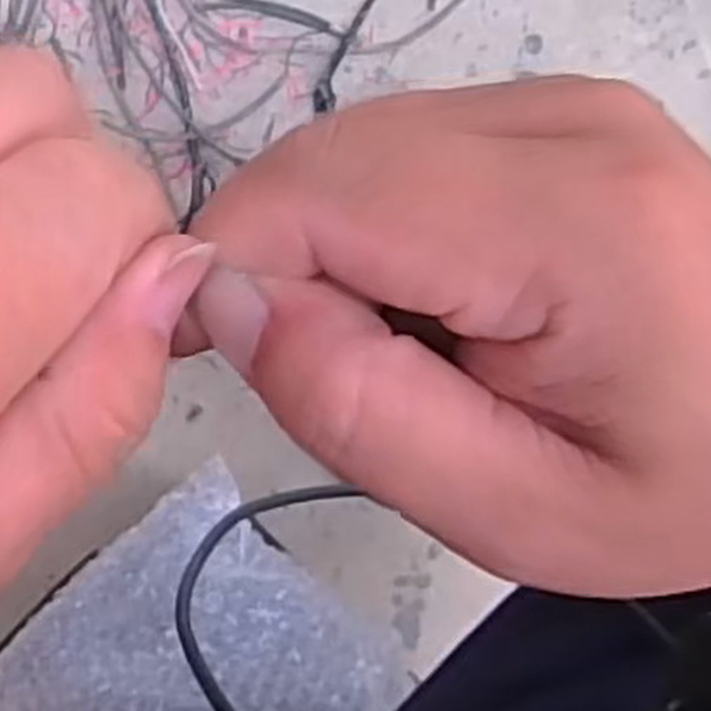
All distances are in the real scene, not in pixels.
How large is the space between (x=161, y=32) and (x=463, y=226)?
63.3cm

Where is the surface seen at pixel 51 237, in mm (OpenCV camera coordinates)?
(-38, -15, 133)

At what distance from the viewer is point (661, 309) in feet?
0.503

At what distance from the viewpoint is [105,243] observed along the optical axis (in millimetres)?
138

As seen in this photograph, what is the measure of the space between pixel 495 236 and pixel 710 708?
144 millimetres

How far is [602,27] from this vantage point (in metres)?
0.810

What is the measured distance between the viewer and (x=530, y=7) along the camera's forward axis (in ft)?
2.621

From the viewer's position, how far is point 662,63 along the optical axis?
0.814m

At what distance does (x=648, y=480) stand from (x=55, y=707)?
0.462 meters

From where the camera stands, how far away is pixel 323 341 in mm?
161

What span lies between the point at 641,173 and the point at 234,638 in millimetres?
458

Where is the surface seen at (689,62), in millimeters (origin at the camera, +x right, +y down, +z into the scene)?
(237, -214, 821)

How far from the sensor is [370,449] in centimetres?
16.1

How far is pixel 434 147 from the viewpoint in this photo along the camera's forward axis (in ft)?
0.499

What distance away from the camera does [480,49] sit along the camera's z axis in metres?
0.786

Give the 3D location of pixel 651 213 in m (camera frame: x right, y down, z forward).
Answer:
(0.038, -0.019, 0.150)
